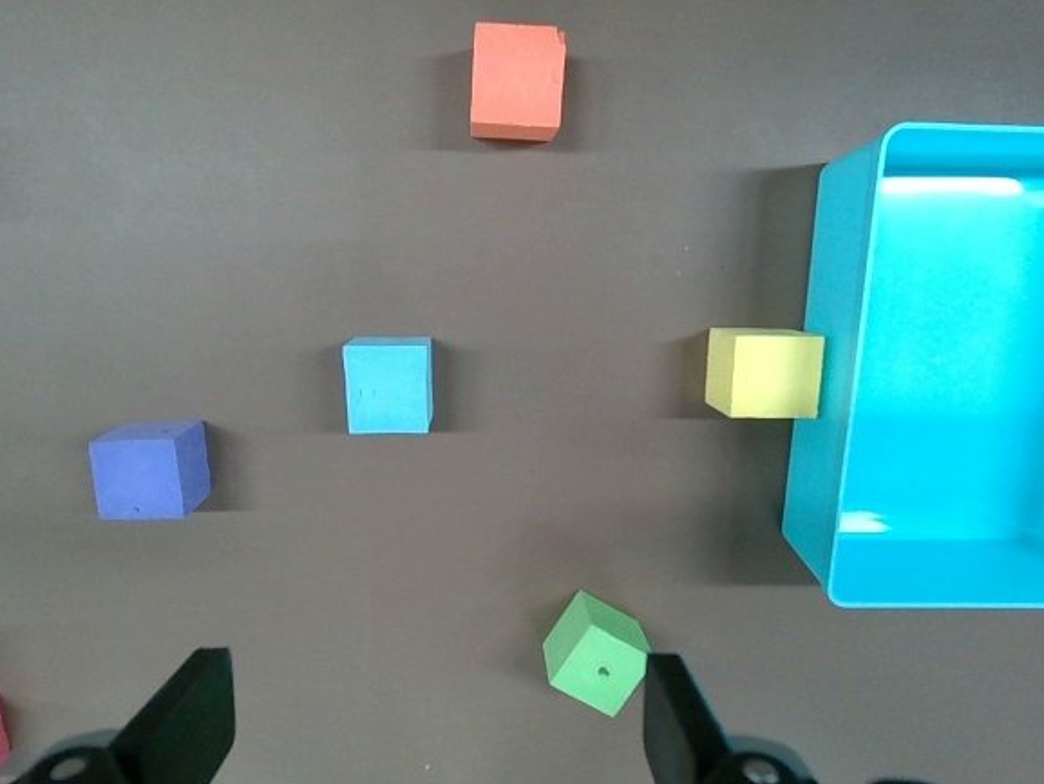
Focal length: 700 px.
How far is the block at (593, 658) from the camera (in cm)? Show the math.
Actual span ≈ 7.4 cm
Edges: (573, 695), (619, 613)
Apparent span = √((619 − 573)² + (695 − 613)²) = 94 px
Depth = focal length × actual span / apparent span = 700 × 7.4 / 94 = 55.1 cm
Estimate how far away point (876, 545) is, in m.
0.575
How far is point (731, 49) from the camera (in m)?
0.506
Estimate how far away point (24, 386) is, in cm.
54.5
